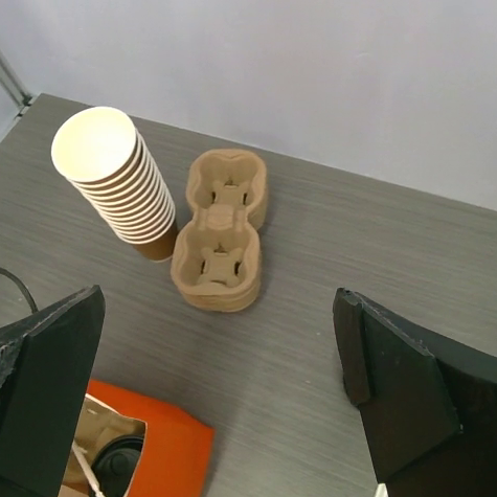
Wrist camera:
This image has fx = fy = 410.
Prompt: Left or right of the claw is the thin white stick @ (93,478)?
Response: left

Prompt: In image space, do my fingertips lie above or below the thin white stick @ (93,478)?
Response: above

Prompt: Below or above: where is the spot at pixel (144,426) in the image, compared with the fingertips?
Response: below

